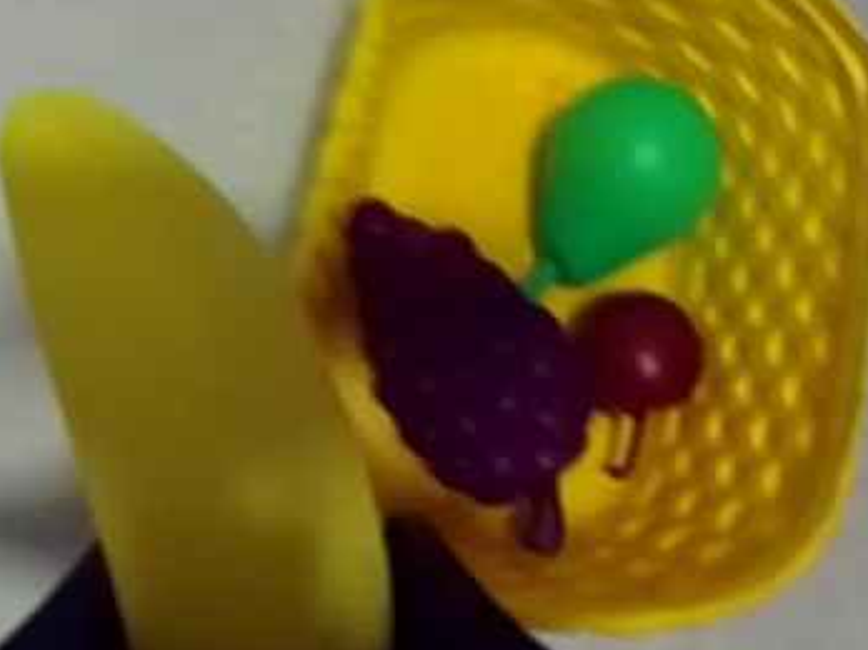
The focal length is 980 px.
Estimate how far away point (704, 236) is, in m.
0.340
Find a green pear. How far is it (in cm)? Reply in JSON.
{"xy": [626, 171], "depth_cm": 30.1}
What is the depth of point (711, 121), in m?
0.304
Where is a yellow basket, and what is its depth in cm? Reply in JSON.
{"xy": [836, 183], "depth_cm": 28.2}
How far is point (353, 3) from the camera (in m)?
0.352
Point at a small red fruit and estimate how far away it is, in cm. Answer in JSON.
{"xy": [644, 351], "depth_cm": 30.0}
